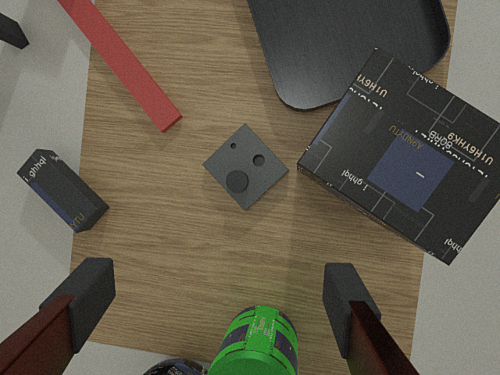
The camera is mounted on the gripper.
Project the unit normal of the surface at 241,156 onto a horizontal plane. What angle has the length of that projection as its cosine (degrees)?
90 degrees
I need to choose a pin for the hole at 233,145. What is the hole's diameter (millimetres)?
6 millimetres
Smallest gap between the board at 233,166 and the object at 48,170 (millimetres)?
116 millimetres
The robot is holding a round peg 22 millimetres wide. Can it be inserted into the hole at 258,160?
no
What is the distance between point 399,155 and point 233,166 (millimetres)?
216 millimetres
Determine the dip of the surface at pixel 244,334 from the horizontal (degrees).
90 degrees
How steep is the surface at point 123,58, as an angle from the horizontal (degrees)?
0 degrees
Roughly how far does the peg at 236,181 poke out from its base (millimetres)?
11 millimetres
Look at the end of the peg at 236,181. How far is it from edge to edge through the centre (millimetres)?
22 millimetres
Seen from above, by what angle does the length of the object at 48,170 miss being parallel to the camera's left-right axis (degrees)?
43 degrees
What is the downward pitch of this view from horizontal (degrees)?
83 degrees
